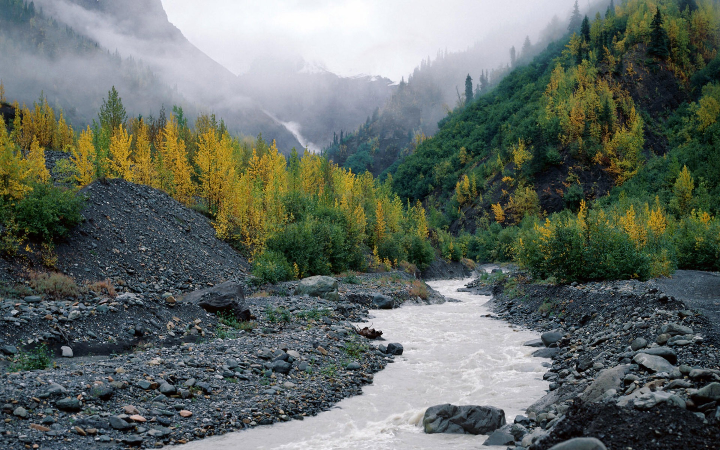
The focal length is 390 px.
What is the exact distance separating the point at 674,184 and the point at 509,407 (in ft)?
187

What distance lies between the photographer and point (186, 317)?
14289 mm

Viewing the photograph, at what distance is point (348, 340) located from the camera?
14.8m

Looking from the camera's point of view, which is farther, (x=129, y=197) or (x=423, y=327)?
(x=129, y=197)

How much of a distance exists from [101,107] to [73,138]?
24400mm

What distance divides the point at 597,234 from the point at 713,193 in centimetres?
4335

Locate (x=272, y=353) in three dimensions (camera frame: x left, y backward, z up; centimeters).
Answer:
(265, -1186, -387)

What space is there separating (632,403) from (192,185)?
35958 millimetres

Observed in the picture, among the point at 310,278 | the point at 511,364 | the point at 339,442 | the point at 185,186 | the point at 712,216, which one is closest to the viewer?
the point at 339,442

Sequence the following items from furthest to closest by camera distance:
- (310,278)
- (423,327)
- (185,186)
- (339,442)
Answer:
(185,186) > (310,278) > (423,327) > (339,442)

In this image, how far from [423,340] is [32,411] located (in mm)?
13072

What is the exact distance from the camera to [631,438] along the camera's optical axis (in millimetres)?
5105

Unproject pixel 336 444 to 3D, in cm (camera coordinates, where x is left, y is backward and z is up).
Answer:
(46, -765, -429)

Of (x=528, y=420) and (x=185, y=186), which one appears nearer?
(x=528, y=420)

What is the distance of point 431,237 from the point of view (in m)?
72.0

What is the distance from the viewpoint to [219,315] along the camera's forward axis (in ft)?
50.2

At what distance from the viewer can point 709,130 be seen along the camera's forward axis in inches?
2564

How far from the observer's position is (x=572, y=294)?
63.3 ft

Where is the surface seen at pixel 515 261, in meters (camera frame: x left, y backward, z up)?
(-19.91, -50.34, -4.74)

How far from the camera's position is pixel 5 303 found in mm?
11352

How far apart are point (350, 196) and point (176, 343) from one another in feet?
115

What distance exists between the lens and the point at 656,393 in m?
6.21

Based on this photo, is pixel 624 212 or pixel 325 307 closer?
pixel 325 307
